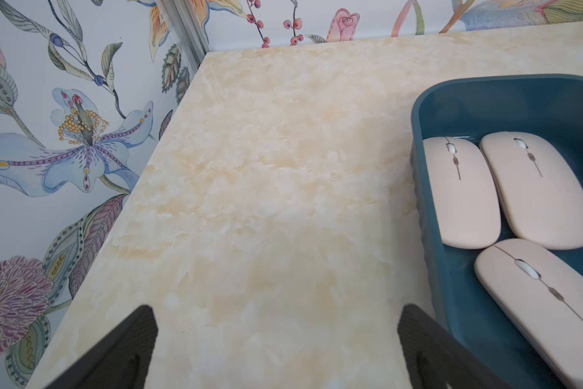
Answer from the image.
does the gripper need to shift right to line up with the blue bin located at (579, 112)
yes

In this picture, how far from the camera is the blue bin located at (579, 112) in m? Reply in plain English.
I'd say 0.224 m.

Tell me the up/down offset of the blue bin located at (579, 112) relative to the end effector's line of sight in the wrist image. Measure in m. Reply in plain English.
0.033 m up.

